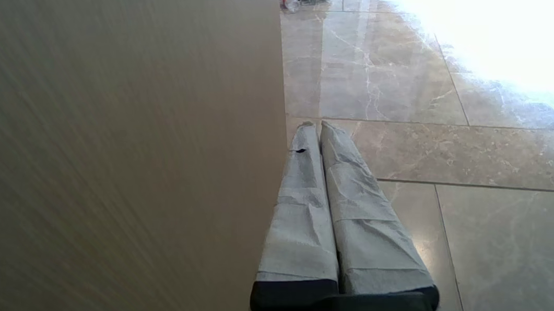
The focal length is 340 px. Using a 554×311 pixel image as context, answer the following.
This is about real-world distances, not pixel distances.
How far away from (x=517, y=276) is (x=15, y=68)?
92.2 centimetres

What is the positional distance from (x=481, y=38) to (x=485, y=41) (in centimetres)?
3.3

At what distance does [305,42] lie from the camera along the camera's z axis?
4.852ft

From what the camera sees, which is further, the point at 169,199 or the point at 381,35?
the point at 381,35

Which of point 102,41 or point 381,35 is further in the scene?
point 381,35

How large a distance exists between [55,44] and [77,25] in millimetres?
13

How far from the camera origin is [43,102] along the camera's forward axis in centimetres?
11.6

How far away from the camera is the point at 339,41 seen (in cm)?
147.2

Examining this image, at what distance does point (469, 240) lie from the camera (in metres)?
0.798

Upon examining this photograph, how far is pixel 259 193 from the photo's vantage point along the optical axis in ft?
1.800

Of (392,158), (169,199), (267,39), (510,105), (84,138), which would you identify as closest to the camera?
(84,138)

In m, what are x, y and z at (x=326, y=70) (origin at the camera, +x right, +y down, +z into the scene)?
(0.196, -0.337, 1.328)

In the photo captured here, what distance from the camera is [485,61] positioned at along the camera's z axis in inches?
51.70

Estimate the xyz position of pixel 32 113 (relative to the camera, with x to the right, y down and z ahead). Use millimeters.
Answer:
(-79, -14, 112)

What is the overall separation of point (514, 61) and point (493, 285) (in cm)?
99.5

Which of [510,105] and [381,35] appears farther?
[381,35]

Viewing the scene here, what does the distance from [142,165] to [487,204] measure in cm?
92.8

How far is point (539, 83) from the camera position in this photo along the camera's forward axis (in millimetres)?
1199

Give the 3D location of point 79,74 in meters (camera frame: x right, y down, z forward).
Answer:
(-0.076, -0.032, 0.134)

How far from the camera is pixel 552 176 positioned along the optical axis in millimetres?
910

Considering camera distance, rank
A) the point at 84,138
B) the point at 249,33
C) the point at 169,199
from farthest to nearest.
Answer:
1. the point at 249,33
2. the point at 169,199
3. the point at 84,138

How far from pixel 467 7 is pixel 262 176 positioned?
1.644 metres

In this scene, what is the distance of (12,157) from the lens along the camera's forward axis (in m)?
0.107
